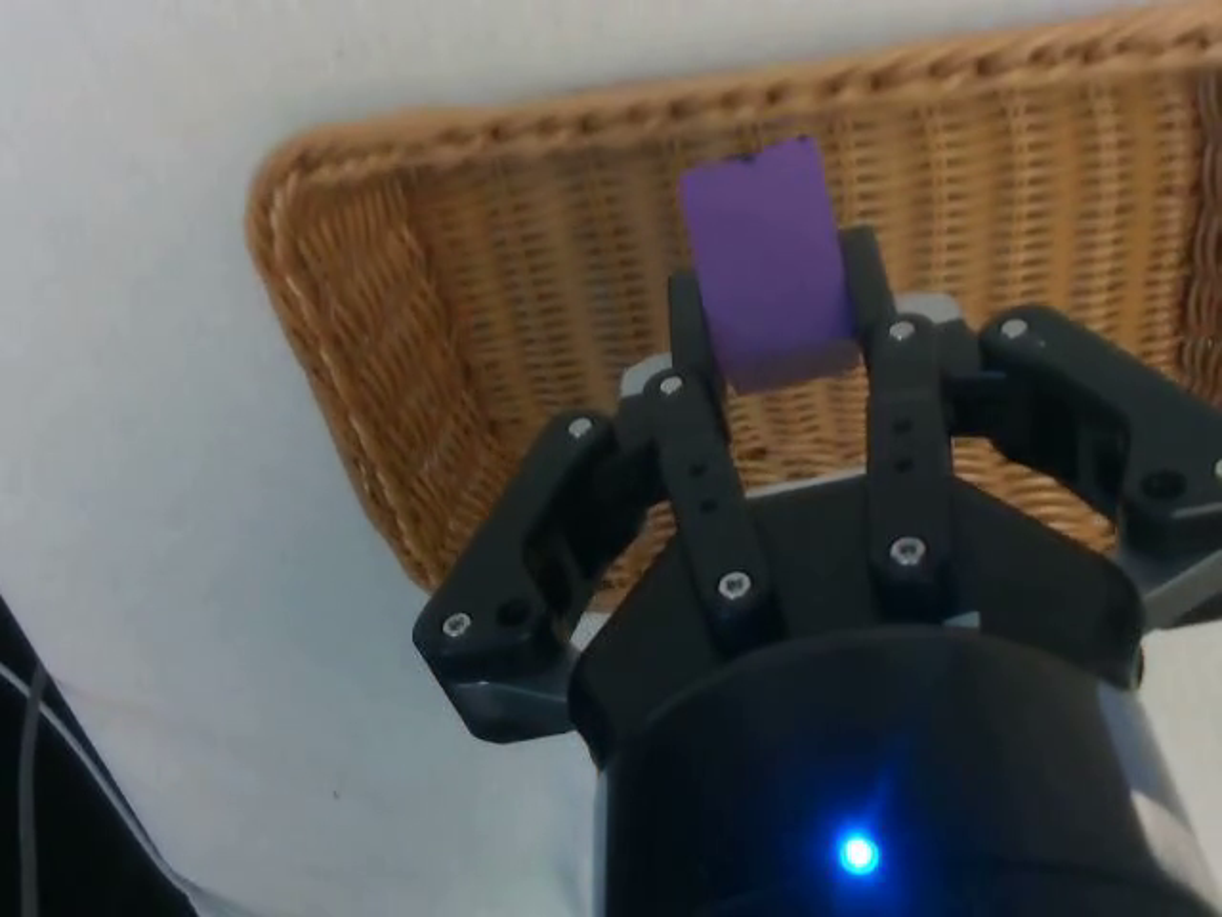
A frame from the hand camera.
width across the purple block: 2.5 cm
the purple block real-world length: 4.0 cm
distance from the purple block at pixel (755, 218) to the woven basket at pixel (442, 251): 19.9 cm
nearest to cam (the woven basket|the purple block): the purple block
